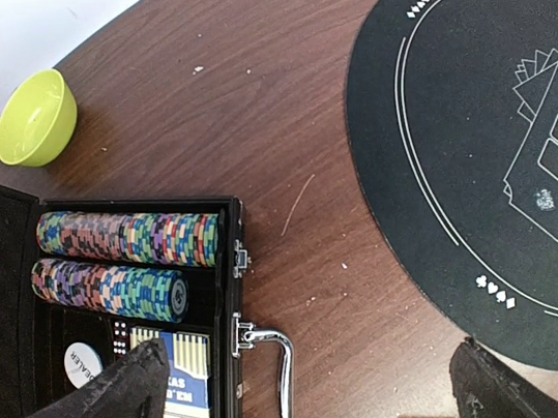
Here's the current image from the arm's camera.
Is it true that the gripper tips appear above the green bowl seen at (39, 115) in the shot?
no
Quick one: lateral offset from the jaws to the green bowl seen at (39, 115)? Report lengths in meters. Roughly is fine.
0.32 to the left
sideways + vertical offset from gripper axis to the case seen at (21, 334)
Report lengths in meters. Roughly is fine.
0.27 to the left; 0.13 down
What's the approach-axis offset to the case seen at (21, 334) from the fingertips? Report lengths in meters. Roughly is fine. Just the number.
0.08
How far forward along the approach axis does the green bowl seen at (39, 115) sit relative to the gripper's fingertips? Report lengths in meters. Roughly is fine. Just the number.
0.26
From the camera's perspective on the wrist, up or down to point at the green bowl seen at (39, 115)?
up
